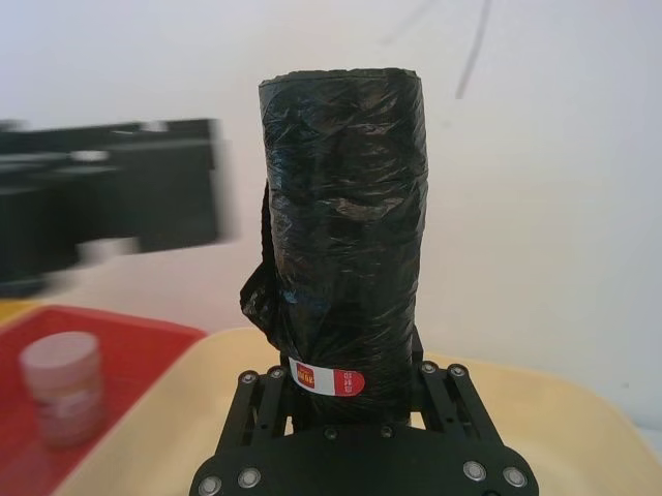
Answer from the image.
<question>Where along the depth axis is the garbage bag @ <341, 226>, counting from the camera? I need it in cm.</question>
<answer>10.7 centimetres</answer>
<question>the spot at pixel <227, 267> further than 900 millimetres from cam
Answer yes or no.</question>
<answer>no</answer>
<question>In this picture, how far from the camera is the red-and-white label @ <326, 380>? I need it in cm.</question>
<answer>12.8 centimetres</answer>
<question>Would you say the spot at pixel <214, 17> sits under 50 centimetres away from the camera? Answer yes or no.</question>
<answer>yes</answer>
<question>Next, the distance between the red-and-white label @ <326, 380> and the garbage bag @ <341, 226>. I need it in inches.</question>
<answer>2.0 inches</answer>
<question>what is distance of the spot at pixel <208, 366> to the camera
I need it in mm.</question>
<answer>349 millimetres</answer>
